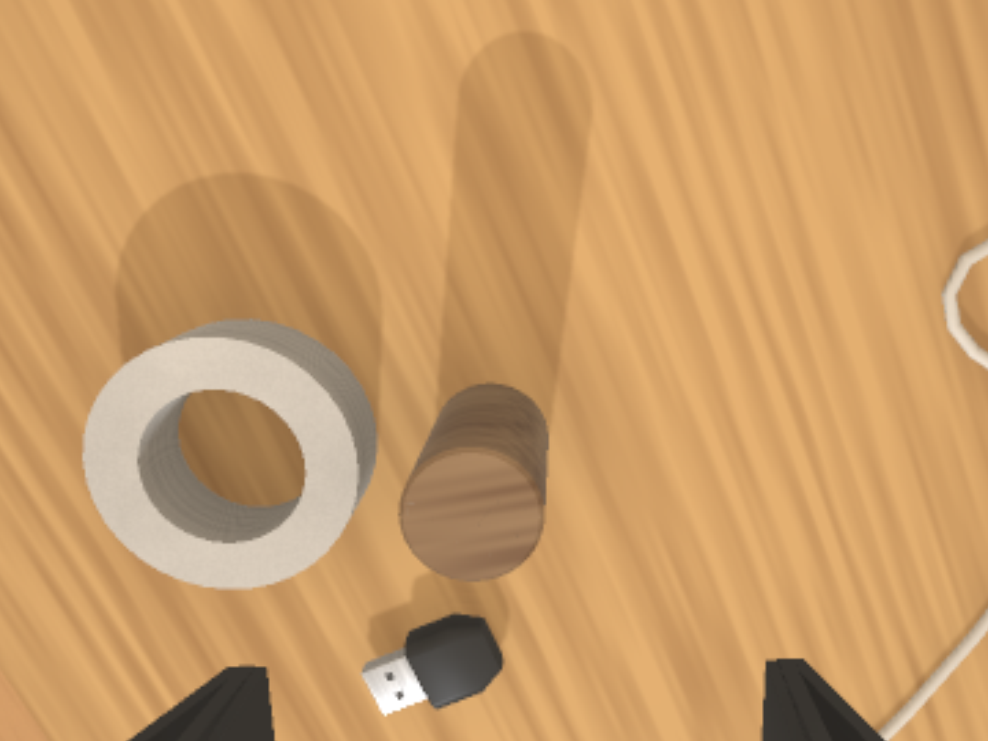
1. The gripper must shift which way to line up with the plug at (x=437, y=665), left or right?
left
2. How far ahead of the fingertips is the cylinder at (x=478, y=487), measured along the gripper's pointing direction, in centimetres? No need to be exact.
roughly 4 centimetres
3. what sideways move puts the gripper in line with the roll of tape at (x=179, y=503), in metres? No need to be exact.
left 0.08 metres
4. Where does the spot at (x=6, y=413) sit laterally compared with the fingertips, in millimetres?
left 114 millimetres
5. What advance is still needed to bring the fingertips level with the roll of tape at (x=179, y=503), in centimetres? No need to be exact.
roughly 7 centimetres
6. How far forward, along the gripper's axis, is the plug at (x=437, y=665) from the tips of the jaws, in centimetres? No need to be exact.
roughly 8 centimetres
